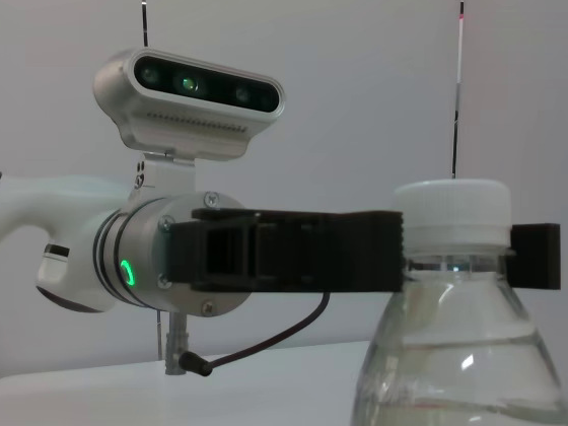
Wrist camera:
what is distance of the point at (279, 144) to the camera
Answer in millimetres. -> 766
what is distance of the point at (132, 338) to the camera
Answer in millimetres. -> 771
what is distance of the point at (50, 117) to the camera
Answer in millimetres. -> 704
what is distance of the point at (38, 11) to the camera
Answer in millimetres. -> 683
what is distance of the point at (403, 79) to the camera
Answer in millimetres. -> 784
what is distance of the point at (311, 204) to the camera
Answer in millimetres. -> 789
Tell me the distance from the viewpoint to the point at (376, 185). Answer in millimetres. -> 801
